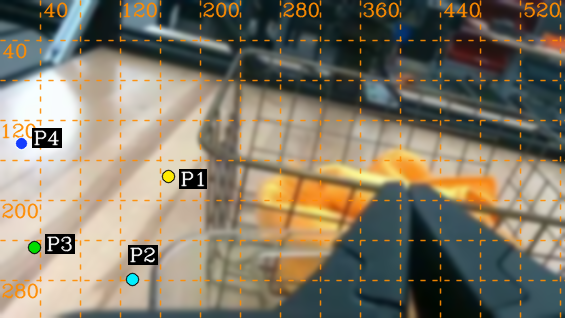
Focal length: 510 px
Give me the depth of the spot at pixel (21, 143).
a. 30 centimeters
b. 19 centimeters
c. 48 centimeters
c.
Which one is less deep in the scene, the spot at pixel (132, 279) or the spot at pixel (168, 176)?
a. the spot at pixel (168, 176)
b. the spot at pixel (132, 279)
b.
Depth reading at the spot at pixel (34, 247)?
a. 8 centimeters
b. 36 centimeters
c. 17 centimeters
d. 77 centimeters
b.
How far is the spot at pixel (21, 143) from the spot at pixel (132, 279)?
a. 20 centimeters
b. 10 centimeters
a.
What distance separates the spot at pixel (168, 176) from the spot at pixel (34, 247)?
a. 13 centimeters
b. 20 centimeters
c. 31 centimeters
a.
